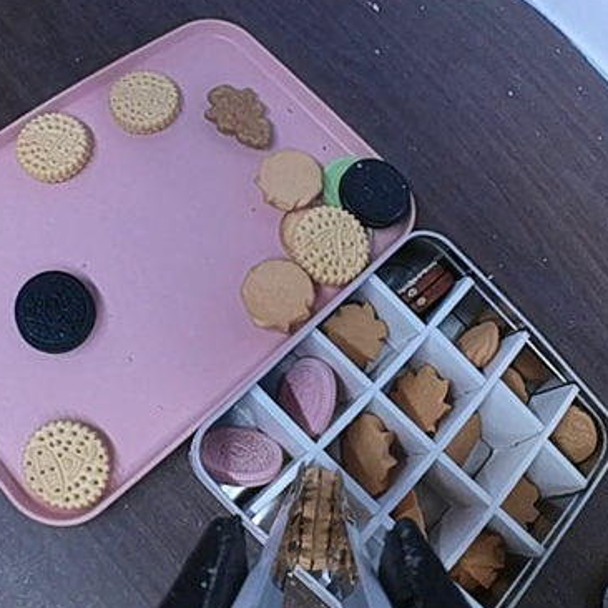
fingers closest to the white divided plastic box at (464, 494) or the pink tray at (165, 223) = white divided plastic box
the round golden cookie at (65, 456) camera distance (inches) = 10.1
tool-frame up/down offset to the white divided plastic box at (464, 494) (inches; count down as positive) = 5.6
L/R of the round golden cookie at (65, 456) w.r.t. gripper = left
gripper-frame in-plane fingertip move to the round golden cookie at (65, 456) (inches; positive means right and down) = (-4.9, 4.6)
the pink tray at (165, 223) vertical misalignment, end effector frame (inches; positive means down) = 1.5
